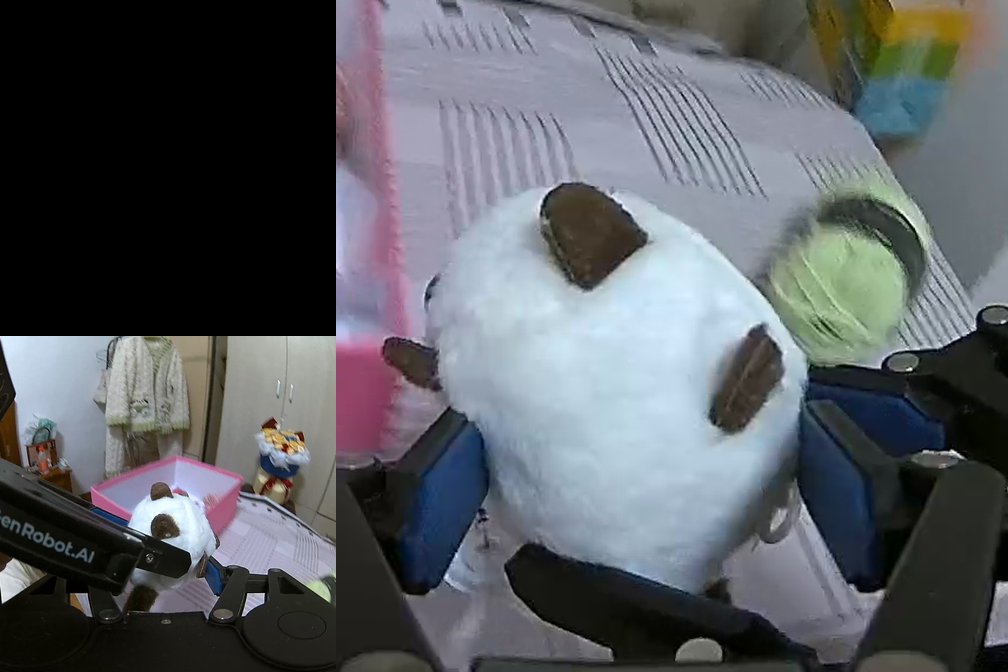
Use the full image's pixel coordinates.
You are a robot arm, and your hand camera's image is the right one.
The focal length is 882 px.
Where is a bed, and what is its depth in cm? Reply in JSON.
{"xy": [629, 127], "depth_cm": 55.8}
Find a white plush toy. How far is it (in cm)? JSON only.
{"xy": [617, 385], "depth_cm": 13.6}
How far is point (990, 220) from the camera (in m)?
0.906
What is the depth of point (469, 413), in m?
0.142
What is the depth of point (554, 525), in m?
0.140
